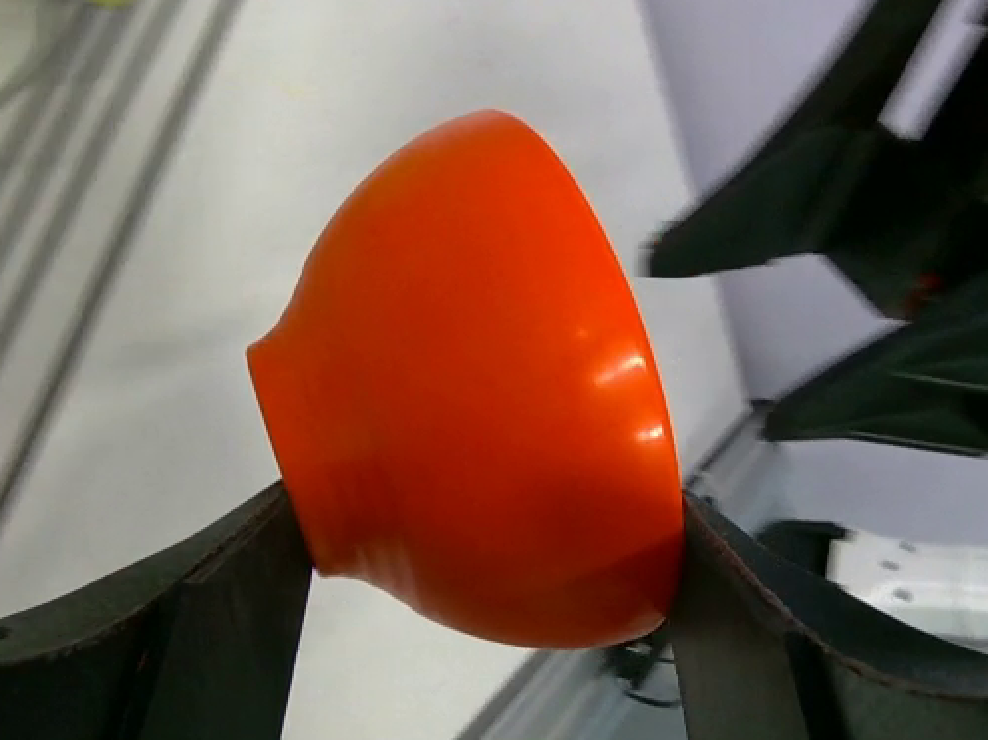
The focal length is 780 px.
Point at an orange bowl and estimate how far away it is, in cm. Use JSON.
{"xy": [458, 382], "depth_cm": 11.6}
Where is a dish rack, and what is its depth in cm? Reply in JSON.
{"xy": [20, 76], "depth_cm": 30.5}
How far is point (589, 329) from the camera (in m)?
0.114
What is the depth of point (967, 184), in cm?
23.0
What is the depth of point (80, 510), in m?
0.311
